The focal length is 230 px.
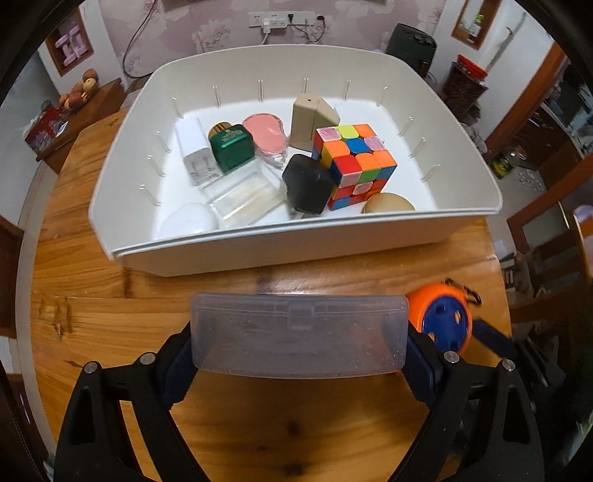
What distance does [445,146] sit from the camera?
0.599 feet

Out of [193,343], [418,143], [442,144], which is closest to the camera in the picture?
[193,343]

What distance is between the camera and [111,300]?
0.534 feet

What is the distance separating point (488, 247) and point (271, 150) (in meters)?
0.282

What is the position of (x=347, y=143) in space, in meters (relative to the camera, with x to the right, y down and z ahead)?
(0.040, -0.085, 0.168)

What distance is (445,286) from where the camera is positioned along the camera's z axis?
16.0cm

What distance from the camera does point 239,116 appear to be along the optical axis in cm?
24.4

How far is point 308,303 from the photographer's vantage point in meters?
0.085

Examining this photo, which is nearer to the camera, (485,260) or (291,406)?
(291,406)

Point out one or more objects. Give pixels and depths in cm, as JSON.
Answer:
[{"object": "colour cube", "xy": [354, 165], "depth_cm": 16.0}, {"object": "translucent plastic case", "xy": [297, 333], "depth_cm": 8.3}]

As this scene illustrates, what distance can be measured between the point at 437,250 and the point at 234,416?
245 mm

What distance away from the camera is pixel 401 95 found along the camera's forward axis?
226 mm

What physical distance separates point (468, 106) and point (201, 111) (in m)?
1.455

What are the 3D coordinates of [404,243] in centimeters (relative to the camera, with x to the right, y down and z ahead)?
(8.9, -0.4, 17.5)

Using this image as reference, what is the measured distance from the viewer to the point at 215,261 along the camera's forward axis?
14.4cm

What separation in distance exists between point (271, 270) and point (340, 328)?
10.9 centimetres

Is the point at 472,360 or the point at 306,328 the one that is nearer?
the point at 306,328

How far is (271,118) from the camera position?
0.734ft
